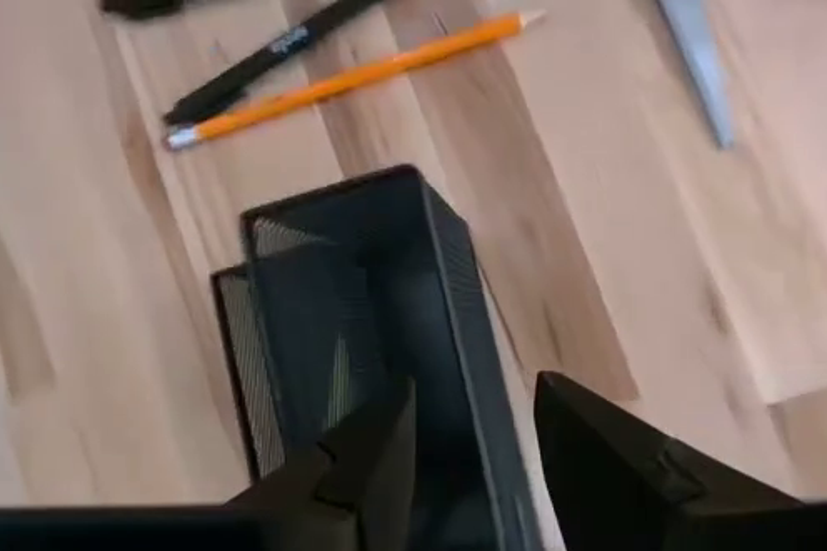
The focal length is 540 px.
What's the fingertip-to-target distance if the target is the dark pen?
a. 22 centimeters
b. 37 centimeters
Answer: a
